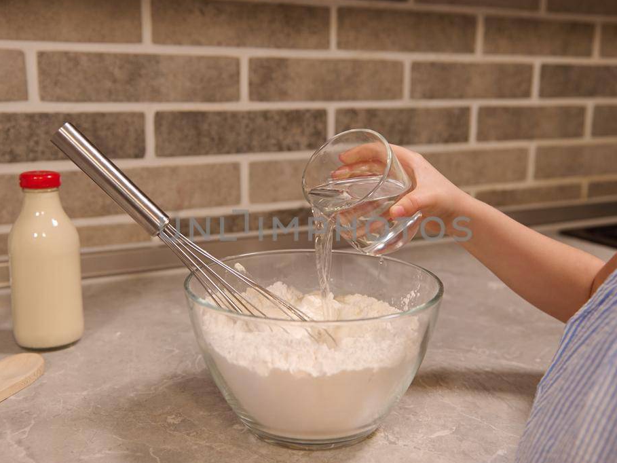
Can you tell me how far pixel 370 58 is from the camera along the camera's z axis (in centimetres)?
123

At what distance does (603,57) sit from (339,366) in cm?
117

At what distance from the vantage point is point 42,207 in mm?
818

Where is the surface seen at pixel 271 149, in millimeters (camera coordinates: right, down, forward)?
(-60, -135, 1183)

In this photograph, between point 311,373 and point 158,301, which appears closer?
point 311,373

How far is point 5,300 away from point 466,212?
2.12 feet

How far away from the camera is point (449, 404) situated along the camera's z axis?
73 centimetres

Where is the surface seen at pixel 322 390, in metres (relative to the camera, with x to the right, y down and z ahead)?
(0.01, 0.13, 0.59)

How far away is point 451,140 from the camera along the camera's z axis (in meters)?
1.34

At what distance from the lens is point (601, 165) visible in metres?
1.54

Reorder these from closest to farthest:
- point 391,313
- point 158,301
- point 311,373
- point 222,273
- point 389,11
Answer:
point 311,373 → point 391,313 → point 222,273 → point 158,301 → point 389,11

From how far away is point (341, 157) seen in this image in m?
0.79

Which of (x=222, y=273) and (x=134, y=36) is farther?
(x=134, y=36)

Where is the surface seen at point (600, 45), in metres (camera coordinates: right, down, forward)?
(0.60, -0.38, 1.47)

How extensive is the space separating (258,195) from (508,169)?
54 centimetres

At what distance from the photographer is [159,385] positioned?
2.49ft

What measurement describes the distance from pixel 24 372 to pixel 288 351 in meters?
0.33

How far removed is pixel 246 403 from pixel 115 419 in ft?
0.47

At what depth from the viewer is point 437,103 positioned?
1310 mm

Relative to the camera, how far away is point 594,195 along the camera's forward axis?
5.08ft

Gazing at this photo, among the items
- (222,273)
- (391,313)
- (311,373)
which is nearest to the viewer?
(311,373)

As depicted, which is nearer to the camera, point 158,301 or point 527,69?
point 158,301

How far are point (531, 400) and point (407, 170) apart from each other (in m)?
0.29
